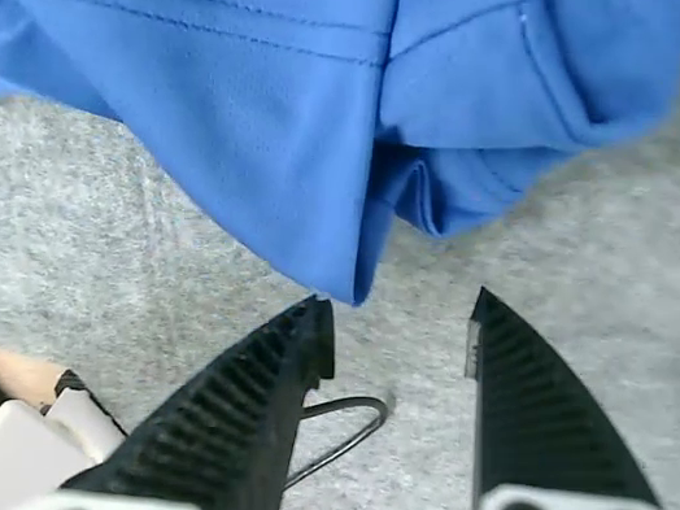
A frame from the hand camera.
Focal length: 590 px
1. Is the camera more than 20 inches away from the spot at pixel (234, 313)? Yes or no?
No.
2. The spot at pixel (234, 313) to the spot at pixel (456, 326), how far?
Around 3.2 inches.
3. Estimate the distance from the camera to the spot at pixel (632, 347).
Around 7.9 inches.
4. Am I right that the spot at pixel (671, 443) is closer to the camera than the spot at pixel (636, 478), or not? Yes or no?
No.
